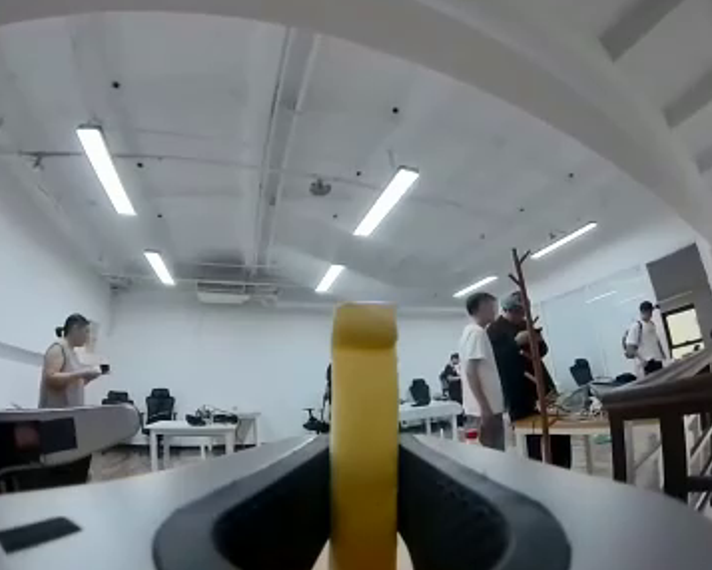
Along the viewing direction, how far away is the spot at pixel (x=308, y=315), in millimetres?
6640 millimetres.
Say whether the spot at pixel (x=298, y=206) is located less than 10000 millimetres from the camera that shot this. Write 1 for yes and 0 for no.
1
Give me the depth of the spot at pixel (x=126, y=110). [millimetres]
2263 millimetres.
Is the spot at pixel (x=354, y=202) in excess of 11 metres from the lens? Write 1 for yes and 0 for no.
0
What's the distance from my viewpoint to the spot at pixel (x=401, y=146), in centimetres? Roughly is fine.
344 centimetres.
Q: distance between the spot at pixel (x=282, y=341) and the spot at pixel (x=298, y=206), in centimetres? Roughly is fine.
312 centimetres.
